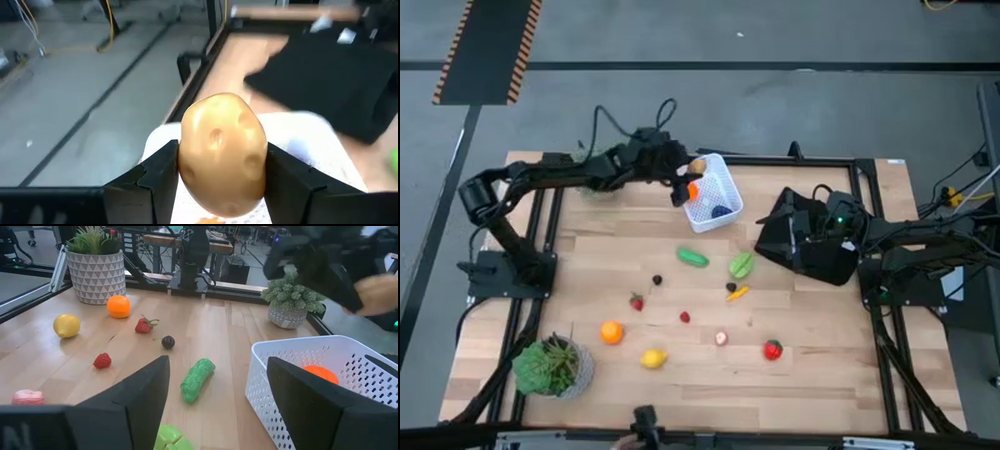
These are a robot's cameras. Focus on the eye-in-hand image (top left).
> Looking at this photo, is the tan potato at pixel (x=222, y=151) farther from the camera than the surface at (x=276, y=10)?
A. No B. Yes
A.
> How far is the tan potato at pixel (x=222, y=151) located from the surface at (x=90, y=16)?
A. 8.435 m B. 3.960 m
B.
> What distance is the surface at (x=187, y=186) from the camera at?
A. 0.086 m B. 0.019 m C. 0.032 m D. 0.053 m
A.
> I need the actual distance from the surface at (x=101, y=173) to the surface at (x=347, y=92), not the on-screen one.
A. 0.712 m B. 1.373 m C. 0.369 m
B.
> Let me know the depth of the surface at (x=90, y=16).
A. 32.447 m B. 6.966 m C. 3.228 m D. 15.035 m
C.
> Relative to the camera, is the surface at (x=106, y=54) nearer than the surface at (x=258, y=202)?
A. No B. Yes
A.
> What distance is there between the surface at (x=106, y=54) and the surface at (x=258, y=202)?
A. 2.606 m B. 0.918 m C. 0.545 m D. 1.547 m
A.
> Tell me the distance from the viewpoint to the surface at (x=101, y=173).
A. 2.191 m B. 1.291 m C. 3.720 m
B.
